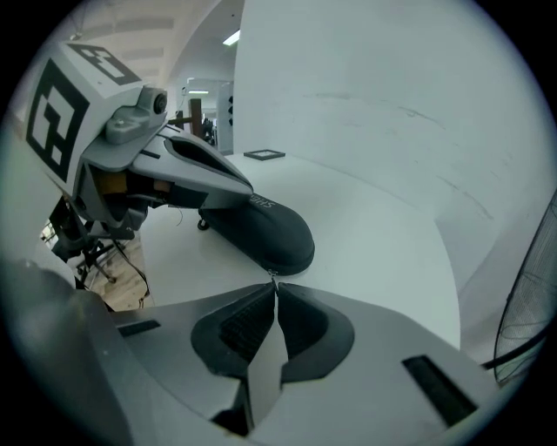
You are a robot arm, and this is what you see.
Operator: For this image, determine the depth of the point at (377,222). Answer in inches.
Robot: 9.2
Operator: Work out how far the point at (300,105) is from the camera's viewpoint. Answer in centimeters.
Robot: 44.6
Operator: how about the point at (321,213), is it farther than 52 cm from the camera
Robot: No.
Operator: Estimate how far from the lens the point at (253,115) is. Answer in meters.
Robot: 0.628
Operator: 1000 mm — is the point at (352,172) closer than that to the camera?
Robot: Yes.
